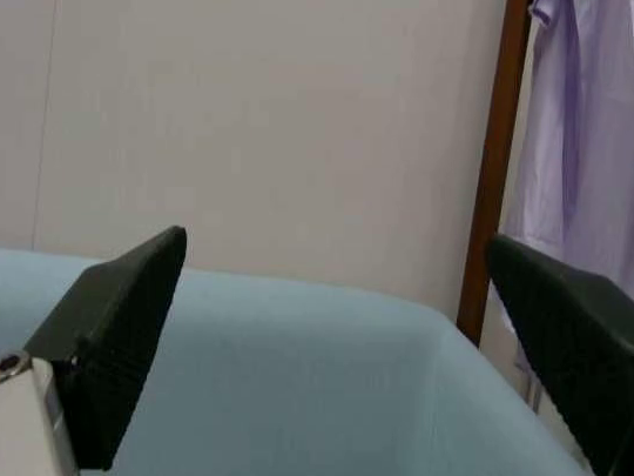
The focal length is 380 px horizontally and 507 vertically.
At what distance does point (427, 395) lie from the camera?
613 millimetres

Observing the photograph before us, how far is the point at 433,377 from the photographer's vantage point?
61.6cm

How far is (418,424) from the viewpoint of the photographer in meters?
0.61

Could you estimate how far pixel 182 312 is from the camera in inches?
16.85

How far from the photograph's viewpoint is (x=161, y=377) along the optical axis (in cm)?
40.8
